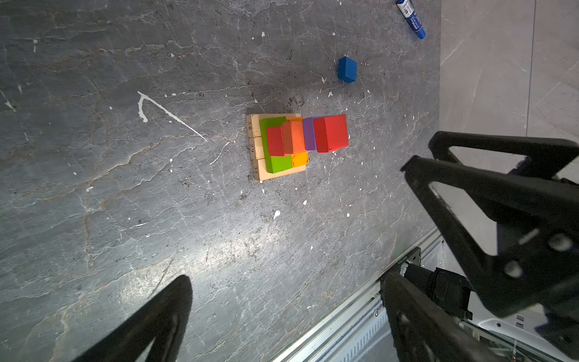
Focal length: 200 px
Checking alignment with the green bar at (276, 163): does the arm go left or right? Left.
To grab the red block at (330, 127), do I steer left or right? Right.
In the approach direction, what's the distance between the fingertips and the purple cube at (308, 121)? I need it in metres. 0.131 metres.
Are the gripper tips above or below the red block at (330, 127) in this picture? Below.
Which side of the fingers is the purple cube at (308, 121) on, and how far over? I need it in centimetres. Right 2.1 centimetres.
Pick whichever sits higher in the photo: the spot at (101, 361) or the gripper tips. The gripper tips.
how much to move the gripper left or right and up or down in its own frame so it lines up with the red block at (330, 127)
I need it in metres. Right 0.039 metres, then up 0.039 metres.
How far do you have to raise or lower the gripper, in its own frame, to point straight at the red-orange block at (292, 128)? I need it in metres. Up 0.034 metres.
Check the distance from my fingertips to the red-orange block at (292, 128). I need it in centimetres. 13.4 centimetres.
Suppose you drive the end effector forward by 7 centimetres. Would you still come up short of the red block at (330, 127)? Yes.
